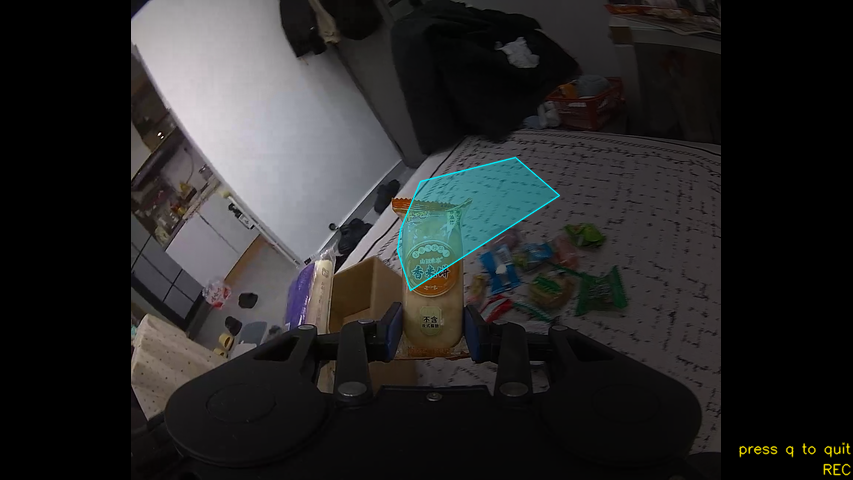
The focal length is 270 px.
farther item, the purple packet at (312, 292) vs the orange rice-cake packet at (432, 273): the purple packet
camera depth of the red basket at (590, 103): 0.454 m
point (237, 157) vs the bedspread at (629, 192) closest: the bedspread at (629, 192)
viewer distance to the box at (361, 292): 0.433 m
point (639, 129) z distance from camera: 0.510 m
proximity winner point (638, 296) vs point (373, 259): point (638, 296)
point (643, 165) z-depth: 0.356 m
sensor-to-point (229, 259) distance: 2.046 m
